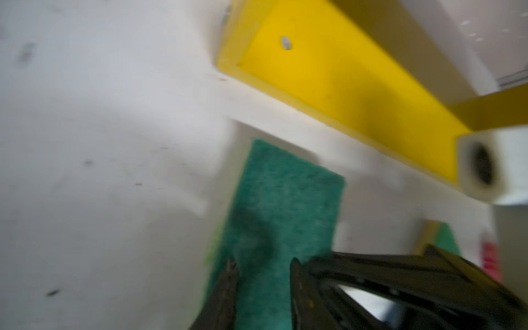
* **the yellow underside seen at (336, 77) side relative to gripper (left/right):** right
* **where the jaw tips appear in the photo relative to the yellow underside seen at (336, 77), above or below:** below
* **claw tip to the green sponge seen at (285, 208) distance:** 3.1 centimetres
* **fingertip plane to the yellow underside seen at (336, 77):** 10.9 centimetres
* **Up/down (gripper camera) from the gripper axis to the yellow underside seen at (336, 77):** up
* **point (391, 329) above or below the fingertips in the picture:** below
